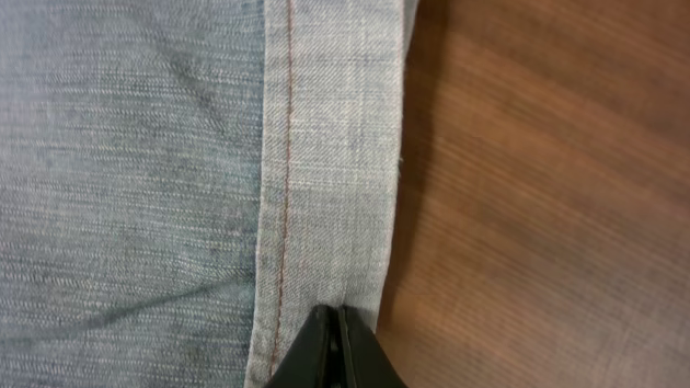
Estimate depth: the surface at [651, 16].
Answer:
approximately 0.087 m
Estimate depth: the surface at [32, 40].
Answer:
approximately 0.099 m
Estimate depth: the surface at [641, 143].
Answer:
approximately 0.089 m
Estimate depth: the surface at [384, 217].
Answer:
approximately 0.091 m
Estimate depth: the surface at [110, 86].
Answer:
approximately 0.097 m
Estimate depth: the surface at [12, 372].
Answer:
approximately 0.107 m
